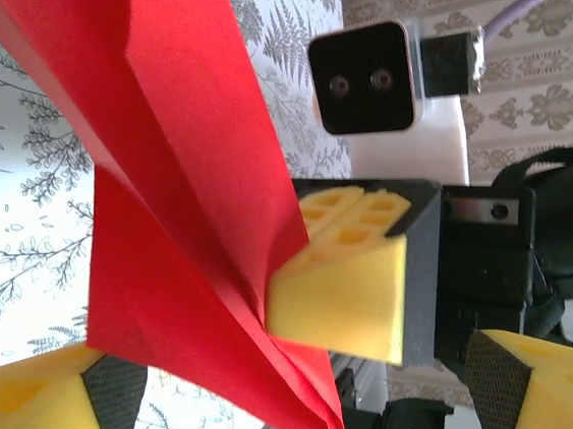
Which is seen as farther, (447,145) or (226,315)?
(447,145)

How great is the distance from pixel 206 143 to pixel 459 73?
4.33 inches

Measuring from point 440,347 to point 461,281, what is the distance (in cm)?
2.6

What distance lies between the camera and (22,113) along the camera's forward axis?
186 millimetres

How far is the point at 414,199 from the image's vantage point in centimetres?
12.4

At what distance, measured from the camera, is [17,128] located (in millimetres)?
184

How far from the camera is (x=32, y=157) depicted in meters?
0.189

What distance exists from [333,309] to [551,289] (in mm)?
175

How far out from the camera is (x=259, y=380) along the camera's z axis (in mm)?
99

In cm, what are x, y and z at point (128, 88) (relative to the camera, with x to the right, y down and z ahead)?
(-2.5, -2.0, 6.3)

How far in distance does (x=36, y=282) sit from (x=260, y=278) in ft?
0.492

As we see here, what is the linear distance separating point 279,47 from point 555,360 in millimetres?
406

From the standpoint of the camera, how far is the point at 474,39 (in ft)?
0.460

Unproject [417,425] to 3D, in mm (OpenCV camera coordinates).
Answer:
(140, 225, 420)

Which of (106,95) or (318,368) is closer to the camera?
(106,95)

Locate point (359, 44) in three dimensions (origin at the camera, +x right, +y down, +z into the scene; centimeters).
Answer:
(2.7, -6.4, 14.6)

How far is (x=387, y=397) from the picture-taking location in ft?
2.405

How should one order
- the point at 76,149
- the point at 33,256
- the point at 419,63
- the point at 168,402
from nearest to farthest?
the point at 419,63, the point at 33,256, the point at 76,149, the point at 168,402

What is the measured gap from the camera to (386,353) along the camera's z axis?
10.0 cm

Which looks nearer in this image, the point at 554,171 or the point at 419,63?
the point at 419,63

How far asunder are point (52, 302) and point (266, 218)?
15.7 centimetres

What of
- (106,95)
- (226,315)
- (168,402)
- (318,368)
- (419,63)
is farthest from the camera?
(168,402)

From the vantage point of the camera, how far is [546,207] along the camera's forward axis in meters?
0.190
